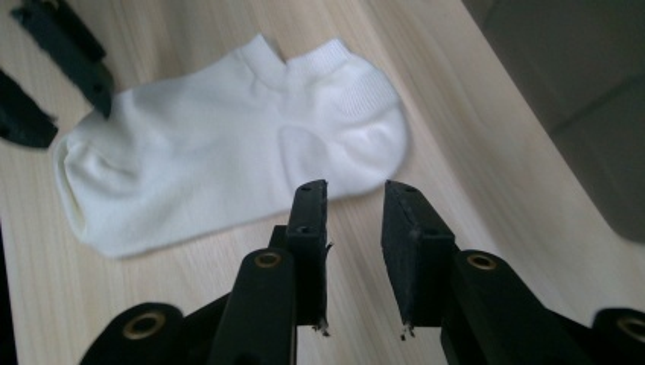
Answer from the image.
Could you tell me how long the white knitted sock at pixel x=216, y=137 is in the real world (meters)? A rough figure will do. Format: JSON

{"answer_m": 0.16}

